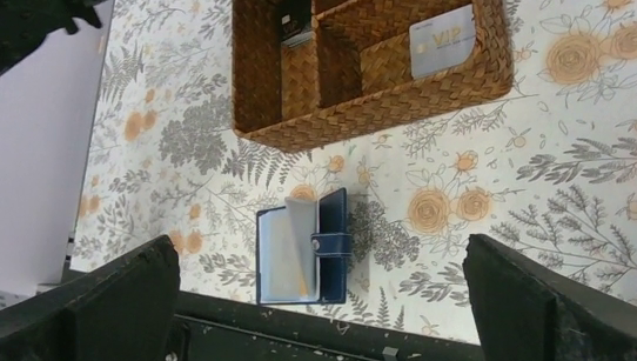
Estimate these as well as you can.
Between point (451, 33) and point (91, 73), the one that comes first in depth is point (451, 33).
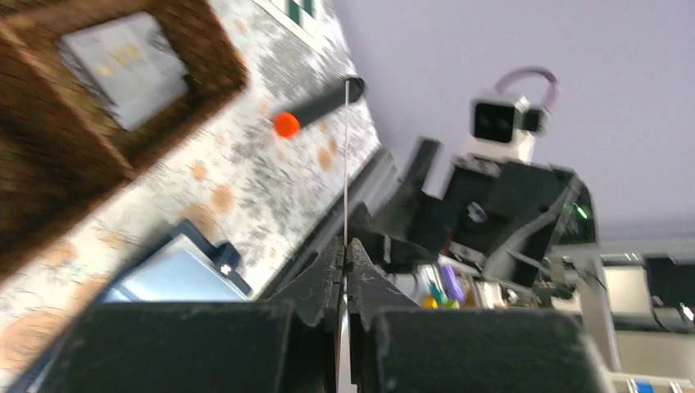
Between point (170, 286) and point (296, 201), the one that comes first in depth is point (170, 286).
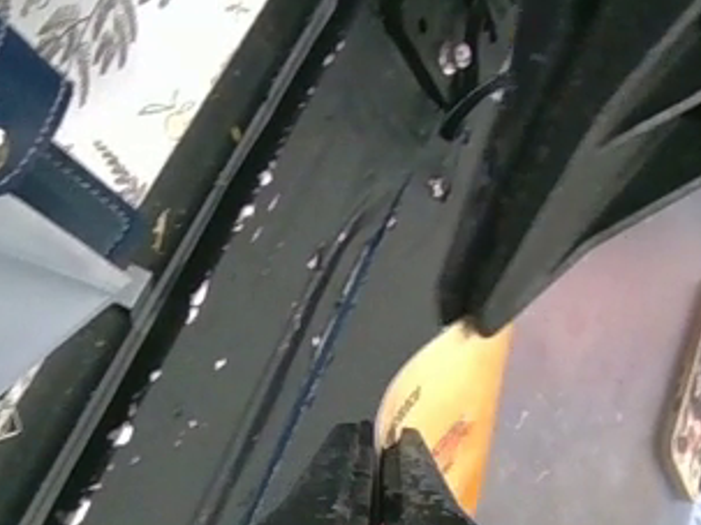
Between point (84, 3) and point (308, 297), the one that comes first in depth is point (84, 3).
